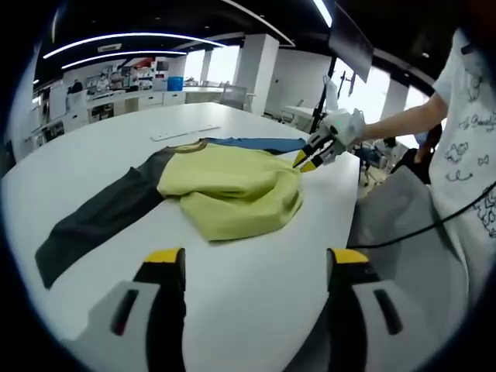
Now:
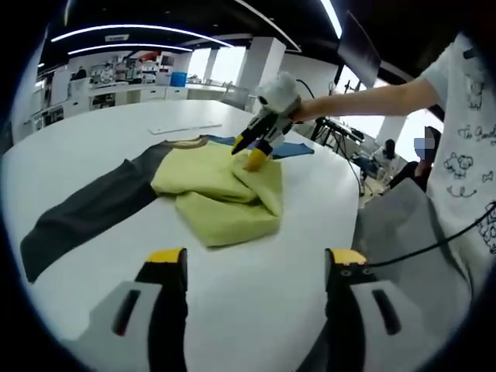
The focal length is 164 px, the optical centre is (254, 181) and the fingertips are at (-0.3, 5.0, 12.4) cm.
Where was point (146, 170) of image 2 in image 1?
[151, 175]
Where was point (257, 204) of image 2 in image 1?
[258, 199]
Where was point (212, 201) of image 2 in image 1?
[214, 200]
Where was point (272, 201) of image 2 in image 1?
[273, 195]
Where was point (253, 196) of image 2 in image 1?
[253, 190]
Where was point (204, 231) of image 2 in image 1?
[208, 228]
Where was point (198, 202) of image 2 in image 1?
[200, 202]
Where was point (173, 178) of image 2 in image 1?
[177, 181]
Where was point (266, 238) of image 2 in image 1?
[269, 231]
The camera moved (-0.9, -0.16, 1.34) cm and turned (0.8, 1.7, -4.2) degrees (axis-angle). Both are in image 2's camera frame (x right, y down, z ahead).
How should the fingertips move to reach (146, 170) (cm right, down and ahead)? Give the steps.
Match in image 1: (151, 175)
Lens distortion: too large to triangulate
Estimated depth ≈ 26.7 cm
Right of the camera ≈ -21.1 cm
Down from the camera ≈ -2.2 cm
Offset = (right, down, depth) - fingertips = (-21.1, -2.2, 26.7) - (-0.3, 5.0, 12.4) = (-20.8, -7.2, 14.3) cm
If I closed now, would that point be between the fingertips? no
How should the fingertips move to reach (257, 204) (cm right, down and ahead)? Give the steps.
Match in image 1: (258, 199)
Lens distortion: small
Without the rotation = (258, 199) rotated by (-0.8, -1.7, 4.2) degrees = (252, 201)
Parallax in x = 252 - 257 = -5 px, too small to triangulate
Estimated depth ≈ 28.2 cm
Right of the camera ≈ 0.6 cm
Down from the camera ≈ 4.1 cm
Offset = (right, down, depth) - fingertips = (0.6, 4.1, 28.2) - (-0.3, 5.0, 12.4) = (0.9, -0.9, 15.8) cm
If I closed now, would that point be between the fingertips? no
